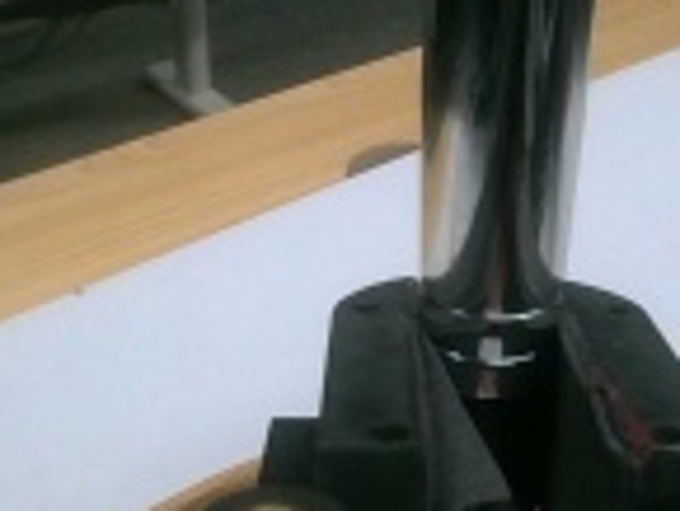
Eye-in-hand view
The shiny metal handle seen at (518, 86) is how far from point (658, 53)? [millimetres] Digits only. 435
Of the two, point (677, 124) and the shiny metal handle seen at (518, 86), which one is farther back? point (677, 124)
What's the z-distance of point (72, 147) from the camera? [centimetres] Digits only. 175.3
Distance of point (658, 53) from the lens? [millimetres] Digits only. 492
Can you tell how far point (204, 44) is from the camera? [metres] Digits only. 1.809
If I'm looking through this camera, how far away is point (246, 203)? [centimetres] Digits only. 37.4
